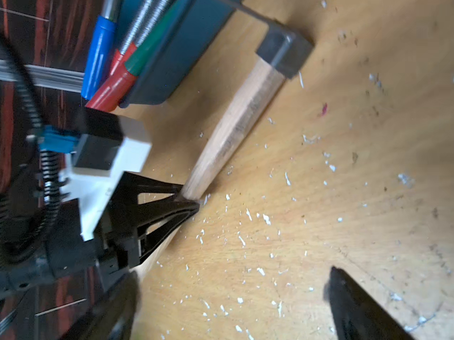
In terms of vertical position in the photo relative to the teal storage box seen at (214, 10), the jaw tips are further down.
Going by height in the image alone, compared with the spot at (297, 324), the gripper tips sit higher.
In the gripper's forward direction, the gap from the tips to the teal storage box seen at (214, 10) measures 235 mm.
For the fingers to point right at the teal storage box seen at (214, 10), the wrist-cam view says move up.
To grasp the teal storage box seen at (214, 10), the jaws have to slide left.
